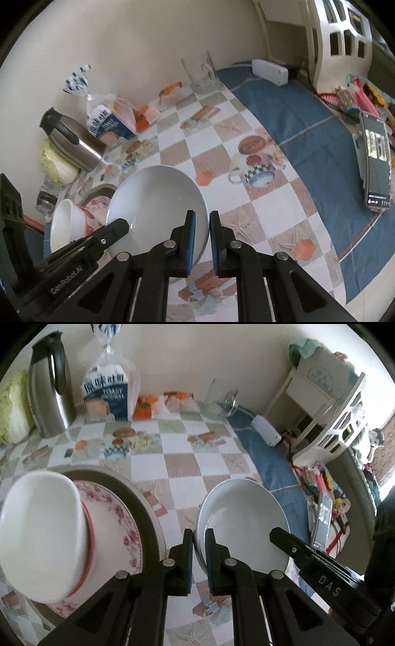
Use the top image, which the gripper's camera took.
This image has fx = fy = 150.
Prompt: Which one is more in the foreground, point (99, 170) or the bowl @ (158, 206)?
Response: the bowl @ (158, 206)

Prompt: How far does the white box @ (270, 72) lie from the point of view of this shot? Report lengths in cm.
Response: 30.5cm

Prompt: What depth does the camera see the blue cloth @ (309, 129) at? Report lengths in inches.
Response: 8.9in

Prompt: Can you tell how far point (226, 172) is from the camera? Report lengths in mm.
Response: 251mm

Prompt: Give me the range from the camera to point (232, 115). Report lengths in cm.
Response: 30.8cm

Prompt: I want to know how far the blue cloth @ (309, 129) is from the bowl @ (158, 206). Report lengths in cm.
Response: 29.0cm

